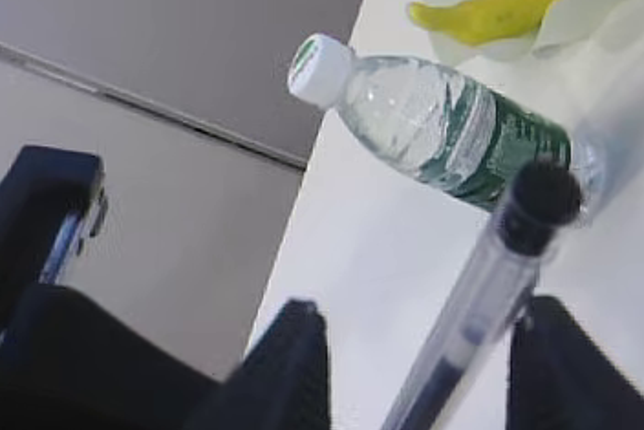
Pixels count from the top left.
Compute the distance along the gripper's forward axis from the finger tips to the banana @ <504, 13>. Measure in meters. Answer: 0.434 meters
how much distance between gripper fingers and the green label @ <524, 138>
Measure in meters. Answer: 0.340 meters
Does the banana @ <504, 13> lie left or right of the jaws? Answer: right
